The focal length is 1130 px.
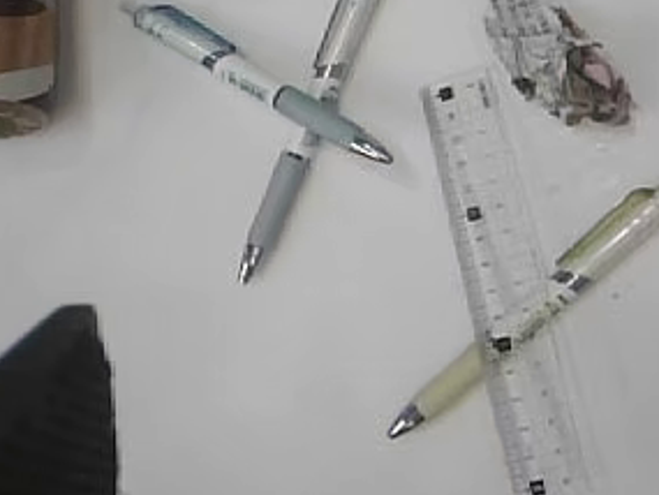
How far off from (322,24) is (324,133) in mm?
55

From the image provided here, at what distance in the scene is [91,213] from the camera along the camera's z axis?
501mm

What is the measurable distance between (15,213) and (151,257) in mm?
71

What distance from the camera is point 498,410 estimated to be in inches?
17.02

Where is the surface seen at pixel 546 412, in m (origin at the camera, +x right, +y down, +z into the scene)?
(0.080, 0.061, 0.426)

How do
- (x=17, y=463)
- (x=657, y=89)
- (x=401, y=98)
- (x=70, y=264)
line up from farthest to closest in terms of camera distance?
(x=70, y=264) > (x=401, y=98) > (x=657, y=89) > (x=17, y=463)

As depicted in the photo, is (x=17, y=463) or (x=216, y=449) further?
(x=216, y=449)

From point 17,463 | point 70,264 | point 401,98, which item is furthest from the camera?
point 70,264

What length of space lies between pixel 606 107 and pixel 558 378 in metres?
0.10

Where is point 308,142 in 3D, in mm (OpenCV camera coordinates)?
(-9, -42, 459)

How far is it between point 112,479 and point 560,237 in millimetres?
323

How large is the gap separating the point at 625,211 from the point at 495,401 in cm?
8.6

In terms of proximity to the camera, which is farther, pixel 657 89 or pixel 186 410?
pixel 186 410

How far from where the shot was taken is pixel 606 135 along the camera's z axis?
42.3 centimetres

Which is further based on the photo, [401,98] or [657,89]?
[401,98]

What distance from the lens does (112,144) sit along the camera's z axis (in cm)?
50.0

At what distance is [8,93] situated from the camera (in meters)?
0.47

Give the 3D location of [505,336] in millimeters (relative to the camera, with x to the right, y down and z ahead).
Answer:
(65, 33, 423)

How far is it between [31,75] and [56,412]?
0.39 meters

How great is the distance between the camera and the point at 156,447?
0.48 meters

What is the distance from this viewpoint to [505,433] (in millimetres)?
432

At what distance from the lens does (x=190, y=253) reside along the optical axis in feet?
1.59

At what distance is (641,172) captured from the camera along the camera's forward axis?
0.42 metres
